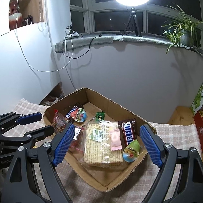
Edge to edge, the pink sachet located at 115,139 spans 2.1 cm.
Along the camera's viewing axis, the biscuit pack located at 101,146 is 18.5 cm out.
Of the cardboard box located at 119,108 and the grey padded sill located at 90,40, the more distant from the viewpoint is the grey padded sill.
